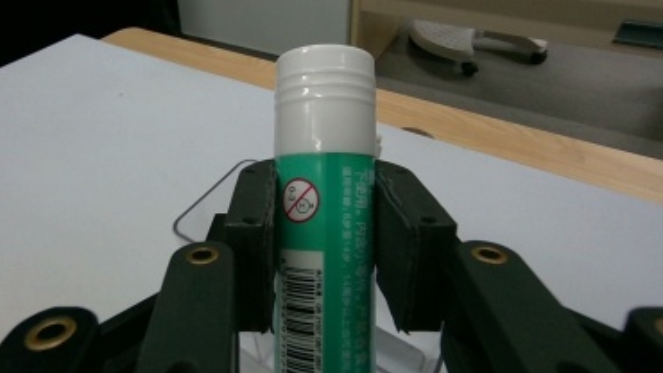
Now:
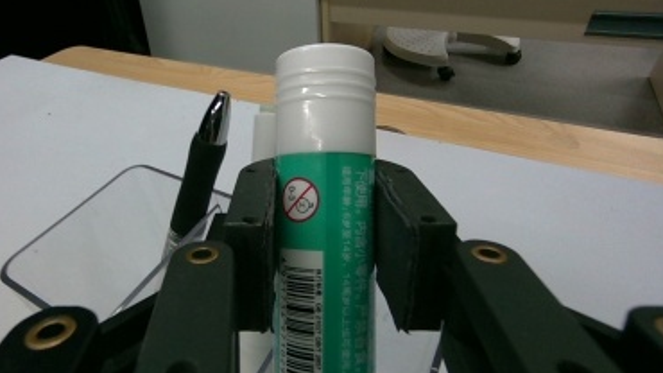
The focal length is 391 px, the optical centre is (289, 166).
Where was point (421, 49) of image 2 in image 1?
[447, 42]
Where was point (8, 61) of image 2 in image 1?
[74, 40]
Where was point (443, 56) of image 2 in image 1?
[468, 51]
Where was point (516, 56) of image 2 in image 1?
[542, 56]
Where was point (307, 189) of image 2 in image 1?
moved
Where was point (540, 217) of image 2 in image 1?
[541, 219]
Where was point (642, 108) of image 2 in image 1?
[662, 118]
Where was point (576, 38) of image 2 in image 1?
[604, 45]
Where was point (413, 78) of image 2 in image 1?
[436, 70]
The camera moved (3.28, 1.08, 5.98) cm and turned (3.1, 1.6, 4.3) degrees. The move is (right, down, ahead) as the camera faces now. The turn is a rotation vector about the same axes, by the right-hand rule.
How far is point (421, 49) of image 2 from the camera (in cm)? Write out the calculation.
Match in image 1: (447, 42)
Lens distortion: small
With the camera's turn undone = (447, 42) rotated by (-3.1, -1.6, -4.3) degrees = (423, 55)
Disparity in y = 55 - 49 = 6 px, too small to triangulate
Estimated depth ≈ 160.0 cm
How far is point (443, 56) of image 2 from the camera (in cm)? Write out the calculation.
Match in image 1: (468, 51)
Lens distortion: small
With the camera's turn undone = (468, 51) rotated by (-3.1, -1.6, -4.3) degrees = (444, 63)
Disparity in y = 63 - 56 = 7 px, too small to triangulate
Estimated depth ≈ 156.5 cm
